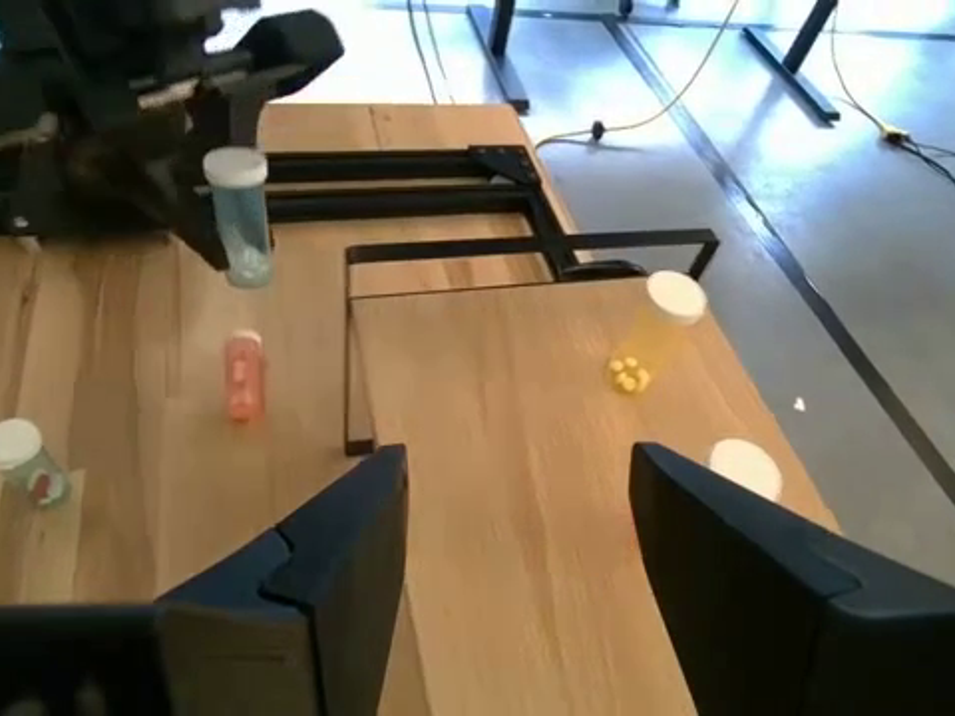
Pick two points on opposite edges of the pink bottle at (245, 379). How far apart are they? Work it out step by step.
Real span ~ 6.5 cm
Edges: (245, 331), (245, 422)
Span in the image = 422 - 331 = 91 px
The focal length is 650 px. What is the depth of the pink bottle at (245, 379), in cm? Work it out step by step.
Depth = focal length * real span / span in the image = 650 * 6.5 / 91 = 46.4 cm
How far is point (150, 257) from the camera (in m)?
0.510
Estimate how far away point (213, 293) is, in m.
0.498
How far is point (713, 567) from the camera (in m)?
0.078
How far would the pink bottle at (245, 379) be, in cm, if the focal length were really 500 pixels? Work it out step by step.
Depth = focal length * real span / span in the image = 500 * 6.5 / 91 = 35.7 cm
